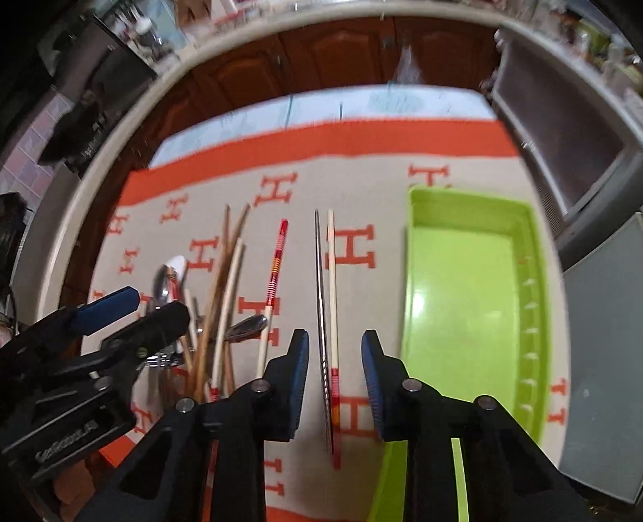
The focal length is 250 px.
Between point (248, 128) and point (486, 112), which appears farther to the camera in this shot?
point (248, 128)

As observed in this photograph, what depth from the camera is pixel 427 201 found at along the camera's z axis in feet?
0.599

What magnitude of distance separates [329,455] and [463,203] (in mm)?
232

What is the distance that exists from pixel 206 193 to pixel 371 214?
8.85 inches

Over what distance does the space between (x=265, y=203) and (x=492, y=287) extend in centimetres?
24.5

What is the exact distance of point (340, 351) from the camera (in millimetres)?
193

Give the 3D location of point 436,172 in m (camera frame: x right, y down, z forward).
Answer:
(0.123, -0.097, 0.239)

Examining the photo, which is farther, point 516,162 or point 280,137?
point 280,137

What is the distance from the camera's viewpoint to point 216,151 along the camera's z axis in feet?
1.150

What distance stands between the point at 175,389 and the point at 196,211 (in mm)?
222

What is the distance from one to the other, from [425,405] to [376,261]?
0.525ft

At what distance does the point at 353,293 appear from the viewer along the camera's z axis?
0.210m

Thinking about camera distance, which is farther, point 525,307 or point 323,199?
point 323,199

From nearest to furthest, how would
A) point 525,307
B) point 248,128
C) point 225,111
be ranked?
1. point 525,307
2. point 248,128
3. point 225,111

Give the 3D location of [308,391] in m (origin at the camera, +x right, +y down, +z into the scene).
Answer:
(-0.011, 0.106, 0.185)

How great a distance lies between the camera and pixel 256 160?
311 mm

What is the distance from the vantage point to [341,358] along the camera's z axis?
190mm

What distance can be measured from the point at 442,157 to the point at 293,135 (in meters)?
0.197

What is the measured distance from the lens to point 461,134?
25.1 centimetres

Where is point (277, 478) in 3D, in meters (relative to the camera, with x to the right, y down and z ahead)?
(-0.042, 0.189, 0.156)

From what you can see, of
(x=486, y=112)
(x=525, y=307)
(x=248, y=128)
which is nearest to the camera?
(x=525, y=307)

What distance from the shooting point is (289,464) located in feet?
0.528

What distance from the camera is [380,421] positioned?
68 mm
